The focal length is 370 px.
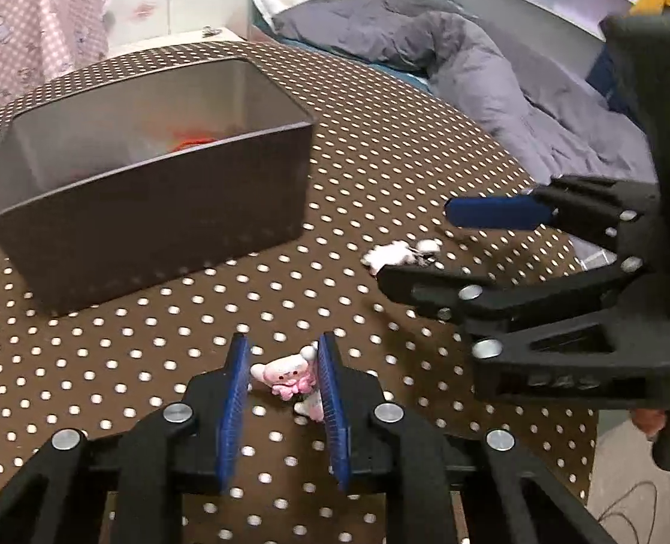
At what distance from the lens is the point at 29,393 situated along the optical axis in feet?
0.367

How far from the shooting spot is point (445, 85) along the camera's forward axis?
2.915ft

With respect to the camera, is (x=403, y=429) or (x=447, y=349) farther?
(x=447, y=349)

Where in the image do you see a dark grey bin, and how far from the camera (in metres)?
(156, 187), 0.122 metres

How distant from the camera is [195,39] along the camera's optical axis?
120.1 centimetres

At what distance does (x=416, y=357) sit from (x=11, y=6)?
1.040m

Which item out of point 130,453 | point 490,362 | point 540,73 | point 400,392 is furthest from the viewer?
point 540,73

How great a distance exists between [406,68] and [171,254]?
46.98 inches

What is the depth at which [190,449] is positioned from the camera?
6.6cm

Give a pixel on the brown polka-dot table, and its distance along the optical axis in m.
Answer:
(100, 360), 0.130 m

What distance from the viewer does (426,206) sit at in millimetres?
223

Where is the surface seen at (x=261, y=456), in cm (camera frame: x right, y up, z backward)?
(-2.5, -6.8, -12.2)

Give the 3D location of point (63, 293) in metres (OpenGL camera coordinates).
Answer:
(-0.118, -0.011, -0.131)

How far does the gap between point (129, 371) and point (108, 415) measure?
0.070ft

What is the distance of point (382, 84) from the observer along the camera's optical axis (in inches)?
13.52

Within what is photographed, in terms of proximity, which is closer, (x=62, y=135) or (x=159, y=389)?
(x=159, y=389)

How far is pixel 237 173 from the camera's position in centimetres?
13.9

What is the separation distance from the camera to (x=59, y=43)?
22.18 inches

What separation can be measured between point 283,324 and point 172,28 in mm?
1676
